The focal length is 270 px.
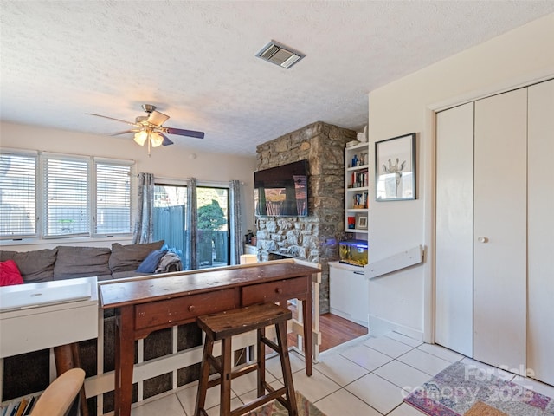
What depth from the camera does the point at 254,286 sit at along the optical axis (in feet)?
5.75

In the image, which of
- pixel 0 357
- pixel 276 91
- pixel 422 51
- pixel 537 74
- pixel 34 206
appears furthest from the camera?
pixel 34 206

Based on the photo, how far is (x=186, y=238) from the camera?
17.4 feet

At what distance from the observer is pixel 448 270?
2.26 m

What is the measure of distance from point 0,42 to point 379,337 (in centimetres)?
394

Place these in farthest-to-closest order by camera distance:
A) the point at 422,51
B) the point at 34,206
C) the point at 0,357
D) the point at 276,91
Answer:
the point at 34,206, the point at 276,91, the point at 422,51, the point at 0,357

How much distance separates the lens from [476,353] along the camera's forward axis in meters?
2.08

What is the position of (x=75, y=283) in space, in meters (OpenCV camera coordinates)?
(-1.12, 0.42, 1.51)

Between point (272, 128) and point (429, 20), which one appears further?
point (272, 128)

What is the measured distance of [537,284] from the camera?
1811 mm

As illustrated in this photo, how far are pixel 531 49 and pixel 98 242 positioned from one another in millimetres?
5629

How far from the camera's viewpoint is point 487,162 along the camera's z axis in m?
2.04

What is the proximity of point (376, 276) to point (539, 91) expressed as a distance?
191 cm

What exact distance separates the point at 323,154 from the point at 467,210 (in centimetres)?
205

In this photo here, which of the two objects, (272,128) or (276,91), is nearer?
(276,91)

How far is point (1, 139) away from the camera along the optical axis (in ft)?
12.6

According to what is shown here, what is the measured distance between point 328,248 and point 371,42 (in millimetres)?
2615

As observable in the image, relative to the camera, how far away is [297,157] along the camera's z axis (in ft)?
13.9

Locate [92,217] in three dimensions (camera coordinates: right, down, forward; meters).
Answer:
(-3.04, 0.16, 4.45)

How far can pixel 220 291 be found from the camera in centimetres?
162

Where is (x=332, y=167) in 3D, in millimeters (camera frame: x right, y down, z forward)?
(808, -583, 3914)

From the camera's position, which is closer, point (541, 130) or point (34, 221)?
point (541, 130)

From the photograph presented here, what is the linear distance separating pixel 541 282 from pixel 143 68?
11.3ft
